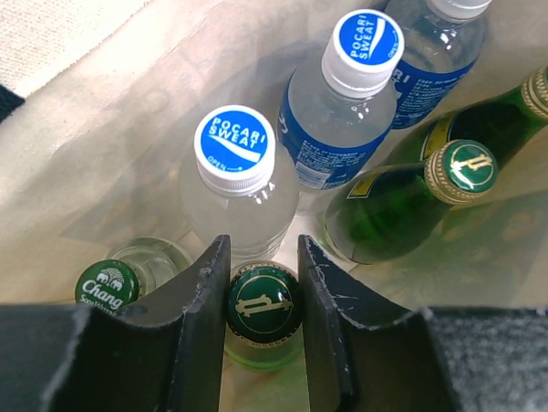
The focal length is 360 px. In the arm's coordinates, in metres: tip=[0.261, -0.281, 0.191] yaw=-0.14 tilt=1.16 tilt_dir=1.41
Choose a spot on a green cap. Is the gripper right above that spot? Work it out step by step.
Green cap: at (264, 299)
Going straight down, the gripper lands at: (263, 253)
Error right in the image ≈ -0.001 m
Error up in the image ≈ -0.022 m
Image right, in the arm's axes = (cos(yaw), sin(yaw)) = (cos(-0.14), sin(-0.14)) = (0.990, -0.140)
Image up, in the arm's axes = (-sin(yaw), cos(yaw)) = (0.140, 0.990)
Move = error right * image right + error up * image up = -0.001 * (0.990, -0.140) + (-0.022) * (0.140, 0.990) = (-0.004, -0.022) m
Goal = tip + move = (0.261, -0.281) + (-0.004, -0.022) = (0.257, -0.303) m
Distance to move = sqrt((-0.004)^2 + (-0.022)^2) = 0.022 m
Lined up (within 0.02 m)? 0.022 >= 0.02, so no
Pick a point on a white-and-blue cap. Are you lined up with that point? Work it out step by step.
White-and-blue cap: at (234, 143)
Going straight down, the gripper lands at: (263, 253)
Error right in the image ≈ -0.012 m
Error up in the image ≈ 0.030 m
Image right, in the arm's axes = (cos(yaw), sin(yaw)) = (cos(-0.14), sin(-0.14)) = (0.990, -0.140)
Image up, in the arm's axes = (-sin(yaw), cos(yaw)) = (0.140, 0.990)
Move = error right * image right + error up * image up = -0.012 * (0.990, -0.140) + 0.030 * (0.140, 0.990) = (-0.008, 0.031) m
Goal = tip + move = (0.261, -0.281) + (-0.008, 0.031) = (0.253, -0.250) m
Distance to move = sqrt((-0.008)^2 + 0.031^2) = 0.032 m
Lined up (within 0.02 m)? 0.032 >= 0.02, so no
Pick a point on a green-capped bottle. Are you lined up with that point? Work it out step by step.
Green-capped bottle: at (135, 268)
Going straight down, the gripper lands at: (263, 253)
Error right in the image ≈ -0.060 m
Error up in the image ≈ -0.007 m
Image right, in the arm's axes = (cos(yaw), sin(yaw)) = (cos(-0.14), sin(-0.14)) = (0.990, -0.140)
Image up, in the arm's axes = (-sin(yaw), cos(yaw)) = (0.140, 0.990)
Move = error right * image right + error up * image up = -0.060 * (0.990, -0.140) + (-0.007) * (0.140, 0.990) = (-0.060, 0.001) m
Goal = tip + move = (0.261, -0.281) + (-0.060, 0.001) = (0.201, -0.280) m
Distance to move = sqrt((-0.060)^2 + 0.001^2) = 0.060 m
Lined up (within 0.02 m)? 0.060 >= 0.02, so no
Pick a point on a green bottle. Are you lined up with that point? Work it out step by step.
Green bottle: at (392, 206)
Going straight down, the gripper lands at: (263, 253)
Error right in the image ≈ 0.074 m
Error up in the image ≈ 0.029 m
Image right, in the arm's axes = (cos(yaw), sin(yaw)) = (cos(-0.14), sin(-0.14)) = (0.990, -0.140)
Image up, in the arm's axes = (-sin(yaw), cos(yaw)) = (0.140, 0.990)
Move = error right * image right + error up * image up = 0.074 * (0.990, -0.140) + 0.029 * (0.140, 0.990) = (0.077, 0.018) m
Goal = tip + move = (0.261, -0.281) + (0.077, 0.018) = (0.338, -0.263) m
Distance to move = sqrt(0.077^2 + 0.018^2) = 0.079 m
Lined up (within 0.02 m)? 0.079 >= 0.02, so no
